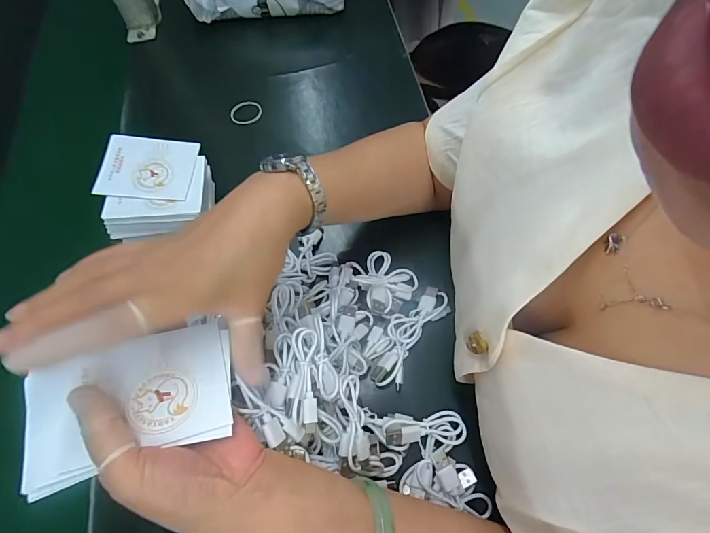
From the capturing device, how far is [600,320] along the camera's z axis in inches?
7.72

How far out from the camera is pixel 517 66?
237 mm

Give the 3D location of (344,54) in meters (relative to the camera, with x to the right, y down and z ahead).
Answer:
(-0.014, -0.292, 0.532)

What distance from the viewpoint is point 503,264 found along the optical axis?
256 mm

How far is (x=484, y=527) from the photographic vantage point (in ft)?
0.853

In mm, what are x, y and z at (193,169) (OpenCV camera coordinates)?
(-166, -100, 397)

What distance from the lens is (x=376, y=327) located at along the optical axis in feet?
1.196

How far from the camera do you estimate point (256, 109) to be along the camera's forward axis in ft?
1.610

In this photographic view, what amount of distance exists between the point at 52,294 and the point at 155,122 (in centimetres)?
46.5

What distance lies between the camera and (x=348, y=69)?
20.44 inches

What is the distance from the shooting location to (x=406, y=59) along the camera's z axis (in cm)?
53.0

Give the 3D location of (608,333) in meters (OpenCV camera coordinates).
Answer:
(0.124, 0.033, 0.188)

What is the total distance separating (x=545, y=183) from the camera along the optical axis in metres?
0.234

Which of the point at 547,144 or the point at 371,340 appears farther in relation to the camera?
the point at 371,340

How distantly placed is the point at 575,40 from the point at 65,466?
36.1 centimetres

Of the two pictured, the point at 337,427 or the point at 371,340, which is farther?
the point at 371,340

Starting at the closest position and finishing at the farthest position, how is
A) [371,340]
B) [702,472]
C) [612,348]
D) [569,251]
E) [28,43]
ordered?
[702,472], [612,348], [569,251], [371,340], [28,43]

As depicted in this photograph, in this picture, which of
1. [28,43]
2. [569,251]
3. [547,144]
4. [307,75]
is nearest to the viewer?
[569,251]

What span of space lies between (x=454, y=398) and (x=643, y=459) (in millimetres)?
196

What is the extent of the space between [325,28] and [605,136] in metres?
0.486

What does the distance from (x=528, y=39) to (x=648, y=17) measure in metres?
0.060

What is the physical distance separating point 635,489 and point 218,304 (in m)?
0.217

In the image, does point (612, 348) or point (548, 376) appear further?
point (548, 376)
